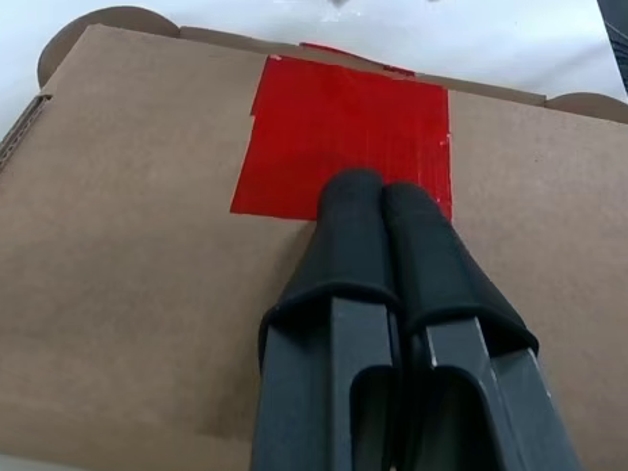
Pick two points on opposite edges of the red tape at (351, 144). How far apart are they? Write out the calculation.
True size ≈ 4.6 cm
Edges: (251, 133), (450, 155)
Size in the image = √((450 - 251)² + (155 - 133)²) = 200 px
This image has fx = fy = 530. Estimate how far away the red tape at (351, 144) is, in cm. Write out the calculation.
Distance from the camera = focal length × true size / size in the image = 530 × 4.6 / 200 = 12.2 cm
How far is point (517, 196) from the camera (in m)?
0.118
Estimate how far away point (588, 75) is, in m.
0.262
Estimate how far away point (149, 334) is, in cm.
8.9
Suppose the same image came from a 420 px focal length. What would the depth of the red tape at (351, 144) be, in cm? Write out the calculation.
Distance from the camera = focal length × true size / size in the image = 420 × 4.6 / 200 = 9.7 cm
